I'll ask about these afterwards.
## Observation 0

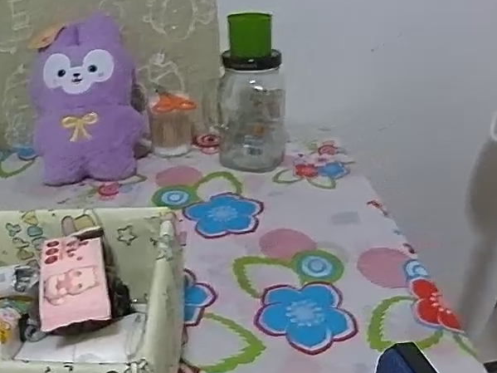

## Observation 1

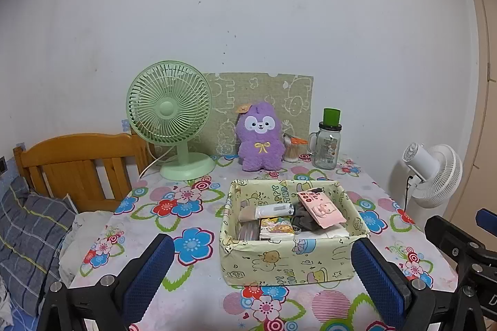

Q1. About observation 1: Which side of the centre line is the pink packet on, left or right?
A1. Right.

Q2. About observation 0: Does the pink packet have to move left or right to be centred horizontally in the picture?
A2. Right.

